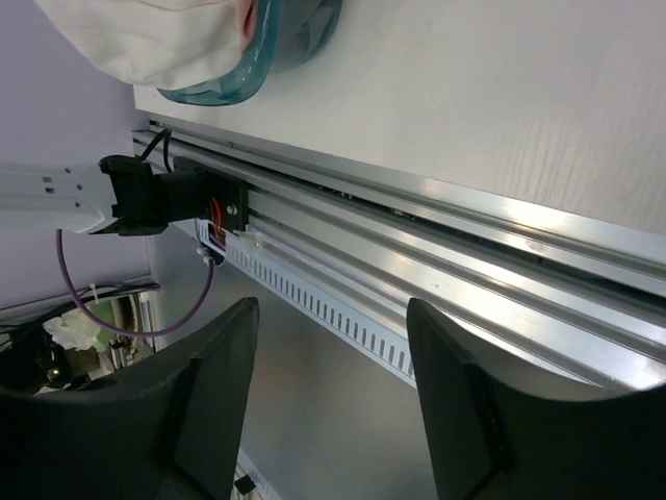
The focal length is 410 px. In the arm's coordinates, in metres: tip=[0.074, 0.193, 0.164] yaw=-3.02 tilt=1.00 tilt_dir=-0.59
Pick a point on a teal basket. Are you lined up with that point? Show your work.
Teal basket: pixel (295, 28)
Spot straight below the gripper: (534, 235)
Offset right in the picture ≈ -0.151 m
Offset up in the picture ≈ 0.131 m
Picture right, in the arm's axes = (cos(yaw), sin(yaw)) = (cos(-3.02), sin(-3.02)) = (-0.993, -0.121)
Picture up, in the arm's axes = (-sin(yaw), cos(yaw)) = (0.121, -0.993)
Move = offset right × picture right + offset up × picture up = -0.151 × (-0.993, -0.121) + 0.131 × (0.121, -0.993) = (0.166, -0.112) m
New position = tip + move = (0.074, 0.193) + (0.166, -0.112) = (0.240, 0.081) m
Length of the move = √(0.166² + (-0.112)²) = 0.200 m
Lined up (within 0.02 m)? 0.200 ≥ 0.02, so no
